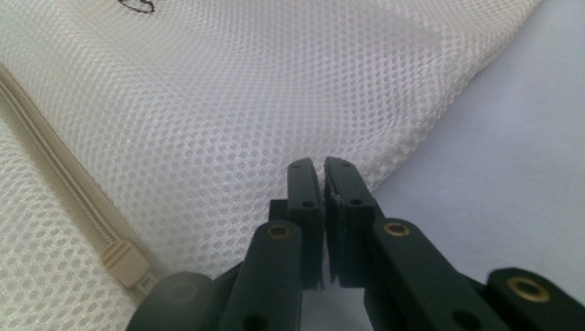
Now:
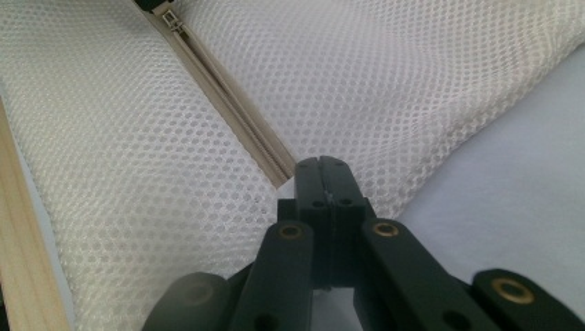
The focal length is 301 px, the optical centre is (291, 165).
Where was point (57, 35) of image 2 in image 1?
out of view
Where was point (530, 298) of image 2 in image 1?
on the gripper
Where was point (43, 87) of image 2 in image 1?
out of view
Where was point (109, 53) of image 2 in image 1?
out of view
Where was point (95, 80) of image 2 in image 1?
out of view
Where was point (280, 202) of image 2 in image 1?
on the gripper
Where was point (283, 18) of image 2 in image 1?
[141, 74]
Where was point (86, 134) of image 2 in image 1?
out of view
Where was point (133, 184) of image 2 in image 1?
out of view
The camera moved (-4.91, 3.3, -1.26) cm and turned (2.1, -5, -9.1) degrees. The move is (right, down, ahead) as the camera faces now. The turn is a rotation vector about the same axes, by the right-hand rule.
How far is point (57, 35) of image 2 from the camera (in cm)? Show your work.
Match in image 1: out of view, so can't triangulate
Estimated depth ~ 14.7 cm
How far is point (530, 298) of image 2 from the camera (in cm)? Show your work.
Match in image 1: it moves with the camera, so can't triangulate
Estimated depth ~ 5.1 cm
